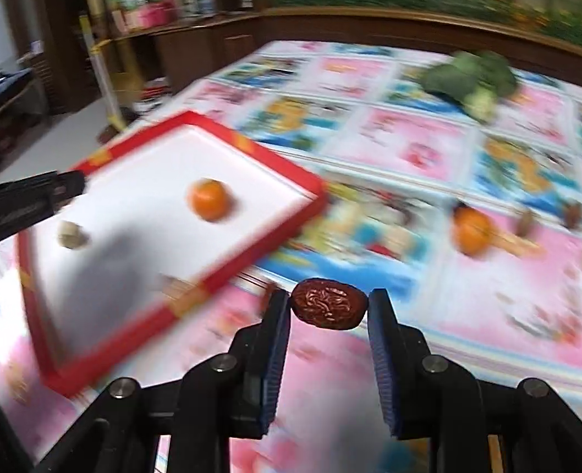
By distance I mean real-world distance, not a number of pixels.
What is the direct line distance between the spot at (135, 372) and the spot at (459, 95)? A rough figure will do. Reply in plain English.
Looks like 0.45 m.
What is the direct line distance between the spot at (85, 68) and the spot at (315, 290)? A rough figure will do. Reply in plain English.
Looks like 4.02 m.
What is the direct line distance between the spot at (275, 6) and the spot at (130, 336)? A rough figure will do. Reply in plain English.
Looks like 1.51 m.
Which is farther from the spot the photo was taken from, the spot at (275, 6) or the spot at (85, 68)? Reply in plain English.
The spot at (85, 68) is farther.
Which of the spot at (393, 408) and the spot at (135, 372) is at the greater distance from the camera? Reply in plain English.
My answer is the spot at (135, 372).
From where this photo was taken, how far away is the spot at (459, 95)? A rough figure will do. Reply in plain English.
0.36 m, roughly.
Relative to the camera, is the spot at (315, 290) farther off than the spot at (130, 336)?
No.
